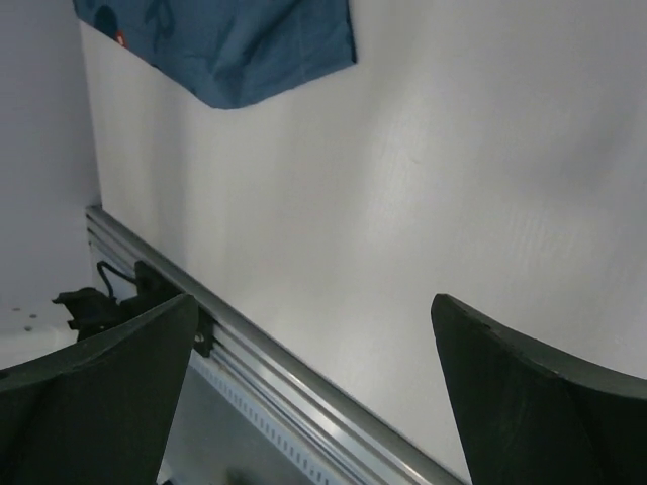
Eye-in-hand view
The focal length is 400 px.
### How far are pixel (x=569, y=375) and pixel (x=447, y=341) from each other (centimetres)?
5.8 cm

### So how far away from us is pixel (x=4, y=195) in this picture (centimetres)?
64.4 cm

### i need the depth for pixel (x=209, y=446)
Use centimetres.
63.7 cm

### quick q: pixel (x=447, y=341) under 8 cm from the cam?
No

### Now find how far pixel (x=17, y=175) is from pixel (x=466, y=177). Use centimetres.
72.0 cm

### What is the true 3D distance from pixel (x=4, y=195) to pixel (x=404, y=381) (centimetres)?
69.9 cm

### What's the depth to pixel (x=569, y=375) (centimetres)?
7.6 cm

